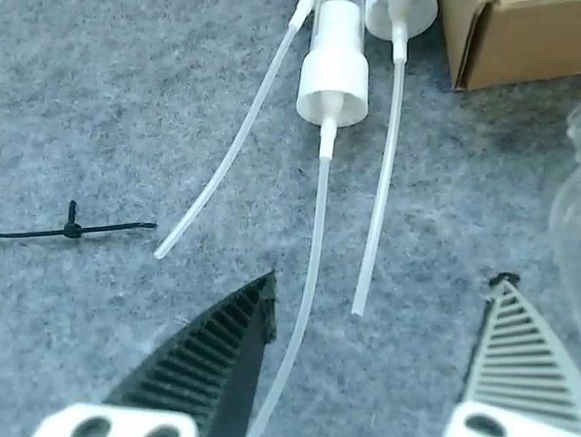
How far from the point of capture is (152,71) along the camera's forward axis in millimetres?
173

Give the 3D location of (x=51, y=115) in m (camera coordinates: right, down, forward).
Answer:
(-0.097, -0.042, 0.179)

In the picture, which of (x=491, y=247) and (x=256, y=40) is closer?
(x=491, y=247)

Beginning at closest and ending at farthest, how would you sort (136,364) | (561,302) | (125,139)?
(561,302), (136,364), (125,139)

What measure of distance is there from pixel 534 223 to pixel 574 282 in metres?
0.020

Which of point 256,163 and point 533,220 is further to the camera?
point 256,163

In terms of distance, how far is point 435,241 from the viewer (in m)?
0.136

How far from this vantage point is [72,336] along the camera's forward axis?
6.08 inches

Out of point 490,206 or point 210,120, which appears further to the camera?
point 210,120

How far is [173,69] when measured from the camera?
6.74 inches

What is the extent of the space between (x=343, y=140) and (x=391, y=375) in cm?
7.6

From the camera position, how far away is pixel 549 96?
0.139m

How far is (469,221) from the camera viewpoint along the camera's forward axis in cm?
13.5

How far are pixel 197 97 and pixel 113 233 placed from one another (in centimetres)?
5.9

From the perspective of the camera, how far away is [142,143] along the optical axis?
0.167 meters

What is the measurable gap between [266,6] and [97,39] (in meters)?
0.073

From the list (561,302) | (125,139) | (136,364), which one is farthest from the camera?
(125,139)

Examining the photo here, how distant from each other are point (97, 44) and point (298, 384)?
0.155 metres

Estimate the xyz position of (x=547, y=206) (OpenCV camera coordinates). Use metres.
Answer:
(0.077, -0.003, 0.132)

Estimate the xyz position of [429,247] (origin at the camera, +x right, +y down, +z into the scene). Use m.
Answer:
(0.043, 0.009, 0.136)

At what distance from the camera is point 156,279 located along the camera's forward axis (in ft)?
0.500

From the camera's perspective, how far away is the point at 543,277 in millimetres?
128

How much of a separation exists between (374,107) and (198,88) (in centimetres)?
6.7
